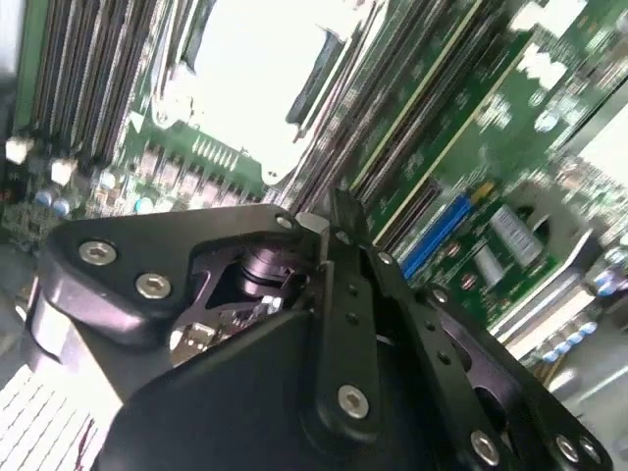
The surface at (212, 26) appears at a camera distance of one hundred fifty millimetres.
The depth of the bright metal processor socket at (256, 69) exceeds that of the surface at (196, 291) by sixty-two millimetres.
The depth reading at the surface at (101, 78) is one hundred sixty-six millimetres.
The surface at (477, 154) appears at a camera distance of one hundred seventy-seven millimetres.
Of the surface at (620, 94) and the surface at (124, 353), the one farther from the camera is the surface at (620, 94).
